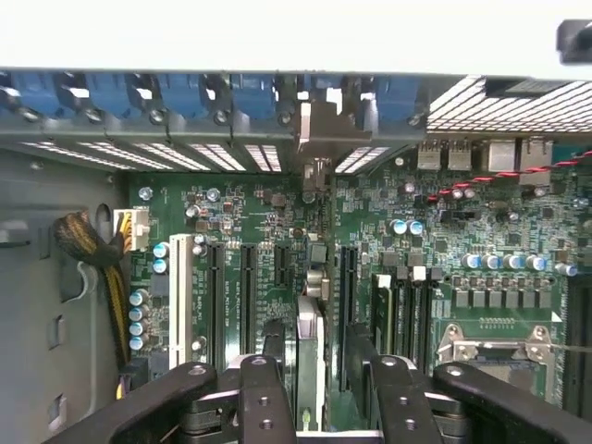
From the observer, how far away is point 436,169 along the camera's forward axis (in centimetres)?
20.9

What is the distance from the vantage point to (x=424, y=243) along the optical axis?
8.93 inches

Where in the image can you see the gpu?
[311,357]

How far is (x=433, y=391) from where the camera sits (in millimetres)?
95

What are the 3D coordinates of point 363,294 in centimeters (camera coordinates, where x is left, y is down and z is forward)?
(-4.3, 4.3, 22.8)

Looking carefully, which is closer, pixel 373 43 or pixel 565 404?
pixel 373 43

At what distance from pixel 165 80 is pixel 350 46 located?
0.054 m

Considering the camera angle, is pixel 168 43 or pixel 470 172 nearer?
pixel 168 43

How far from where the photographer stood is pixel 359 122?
0.116 metres

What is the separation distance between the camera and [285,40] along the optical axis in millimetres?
74

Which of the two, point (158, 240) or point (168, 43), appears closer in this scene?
point (168, 43)

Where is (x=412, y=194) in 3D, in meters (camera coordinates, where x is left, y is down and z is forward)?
(-0.073, -0.020, 0.226)

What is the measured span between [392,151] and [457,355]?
5.99 inches

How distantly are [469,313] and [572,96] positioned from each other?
0.473 feet

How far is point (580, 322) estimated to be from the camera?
227 millimetres

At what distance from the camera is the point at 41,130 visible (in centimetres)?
11.6

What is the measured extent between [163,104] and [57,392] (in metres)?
0.148

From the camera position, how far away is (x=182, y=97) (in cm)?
10.3
